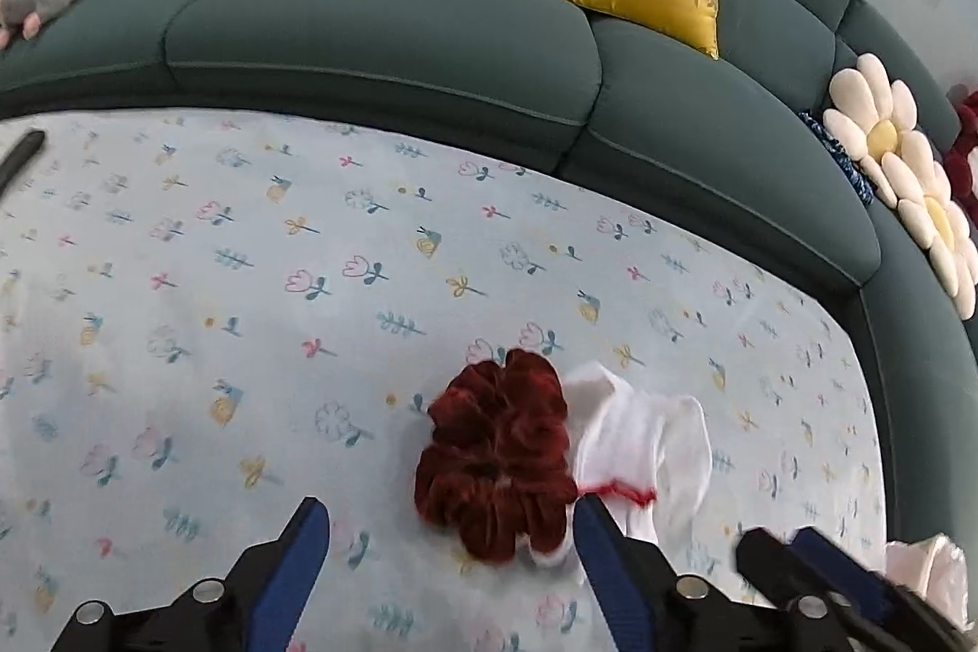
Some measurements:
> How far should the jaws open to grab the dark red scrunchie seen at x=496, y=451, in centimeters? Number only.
6.0
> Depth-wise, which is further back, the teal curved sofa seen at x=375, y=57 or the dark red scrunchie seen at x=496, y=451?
teal curved sofa
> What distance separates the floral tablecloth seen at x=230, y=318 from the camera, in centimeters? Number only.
19.9
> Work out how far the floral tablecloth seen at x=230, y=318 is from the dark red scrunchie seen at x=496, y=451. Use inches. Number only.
5.5
